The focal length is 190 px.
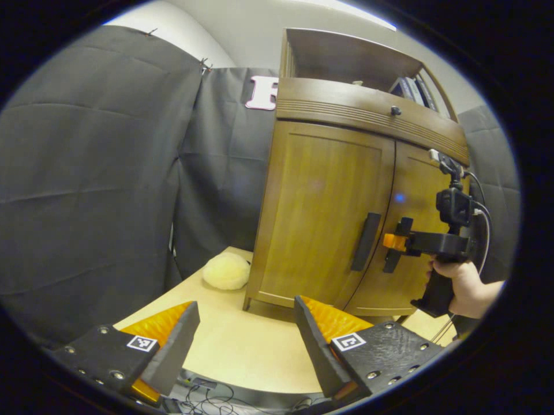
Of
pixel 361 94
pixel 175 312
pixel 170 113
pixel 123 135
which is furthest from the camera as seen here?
pixel 170 113

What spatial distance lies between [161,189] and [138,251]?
38.9cm

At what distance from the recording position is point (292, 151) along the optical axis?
17.22 inches

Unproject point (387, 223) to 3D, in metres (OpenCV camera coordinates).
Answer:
(0.277, 0.042, 0.398)

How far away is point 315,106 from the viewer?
1.341 ft

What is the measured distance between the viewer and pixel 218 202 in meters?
1.011

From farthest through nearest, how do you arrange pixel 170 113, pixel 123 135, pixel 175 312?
pixel 170 113 → pixel 123 135 → pixel 175 312

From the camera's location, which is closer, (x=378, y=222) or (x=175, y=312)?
(x=175, y=312)

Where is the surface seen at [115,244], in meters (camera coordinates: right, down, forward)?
(-0.716, 0.192, 0.577)

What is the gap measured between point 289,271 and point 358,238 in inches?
8.29

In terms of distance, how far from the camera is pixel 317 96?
0.405 meters

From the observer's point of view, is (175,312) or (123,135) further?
(123,135)

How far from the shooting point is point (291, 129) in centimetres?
42.8

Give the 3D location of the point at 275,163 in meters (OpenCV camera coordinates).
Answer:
(-0.001, -0.125, 0.449)

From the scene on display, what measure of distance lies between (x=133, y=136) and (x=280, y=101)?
2.207 ft

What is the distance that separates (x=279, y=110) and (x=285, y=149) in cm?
12.5

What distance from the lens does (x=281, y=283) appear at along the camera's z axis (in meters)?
0.491

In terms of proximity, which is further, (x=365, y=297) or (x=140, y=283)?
(x=140, y=283)

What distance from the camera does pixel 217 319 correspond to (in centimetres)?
45.1

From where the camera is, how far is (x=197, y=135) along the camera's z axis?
94.4 centimetres

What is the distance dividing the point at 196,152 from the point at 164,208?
417mm

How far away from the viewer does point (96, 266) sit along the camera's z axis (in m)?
0.468

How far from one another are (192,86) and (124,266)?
1259 millimetres
